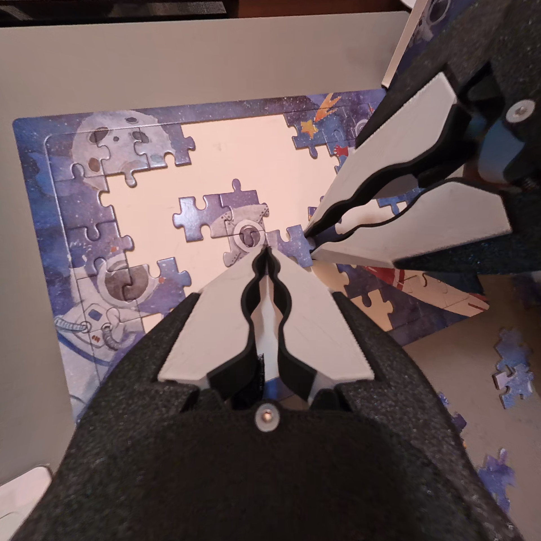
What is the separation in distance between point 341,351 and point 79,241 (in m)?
0.159

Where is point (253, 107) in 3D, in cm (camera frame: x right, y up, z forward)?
(-1.3, 12.8, 17.8)

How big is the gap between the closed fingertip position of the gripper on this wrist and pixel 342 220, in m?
0.067

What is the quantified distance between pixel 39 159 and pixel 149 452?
0.184m

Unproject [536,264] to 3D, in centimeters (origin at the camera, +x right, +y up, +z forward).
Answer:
(8.4, 0.2, 7.2)

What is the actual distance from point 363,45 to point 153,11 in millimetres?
182

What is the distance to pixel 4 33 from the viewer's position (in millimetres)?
147

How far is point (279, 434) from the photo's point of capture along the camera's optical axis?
5.0 cm

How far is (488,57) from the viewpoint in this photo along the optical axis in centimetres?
7.5

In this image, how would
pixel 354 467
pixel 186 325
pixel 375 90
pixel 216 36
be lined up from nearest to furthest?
pixel 354 467
pixel 186 325
pixel 216 36
pixel 375 90

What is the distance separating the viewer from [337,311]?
8.6cm

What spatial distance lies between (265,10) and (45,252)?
0.263 m

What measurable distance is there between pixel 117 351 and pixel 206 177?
0.409 feet

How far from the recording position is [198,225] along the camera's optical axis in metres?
0.153

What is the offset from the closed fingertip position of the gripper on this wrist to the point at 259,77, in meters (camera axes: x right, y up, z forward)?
(-0.009, 0.142, 0.031)

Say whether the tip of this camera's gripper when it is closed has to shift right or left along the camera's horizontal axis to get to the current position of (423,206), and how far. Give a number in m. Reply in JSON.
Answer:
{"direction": "right", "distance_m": 0.063}

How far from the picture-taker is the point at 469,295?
191 millimetres

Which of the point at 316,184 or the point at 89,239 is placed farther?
the point at 316,184

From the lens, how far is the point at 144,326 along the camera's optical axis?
13.8 centimetres

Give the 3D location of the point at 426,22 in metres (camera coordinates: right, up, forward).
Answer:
(0.118, 0.188, 0.172)

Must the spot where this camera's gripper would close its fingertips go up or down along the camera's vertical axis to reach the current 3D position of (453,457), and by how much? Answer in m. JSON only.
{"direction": "down", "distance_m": 0.055}

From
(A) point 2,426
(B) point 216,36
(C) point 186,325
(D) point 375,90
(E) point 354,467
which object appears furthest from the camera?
(D) point 375,90

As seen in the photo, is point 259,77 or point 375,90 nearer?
point 259,77

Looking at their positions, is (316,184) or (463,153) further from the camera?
(316,184)

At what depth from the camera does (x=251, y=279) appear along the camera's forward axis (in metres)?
0.102

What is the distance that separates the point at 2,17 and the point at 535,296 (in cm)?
46.6

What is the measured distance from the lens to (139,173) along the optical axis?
15.1cm
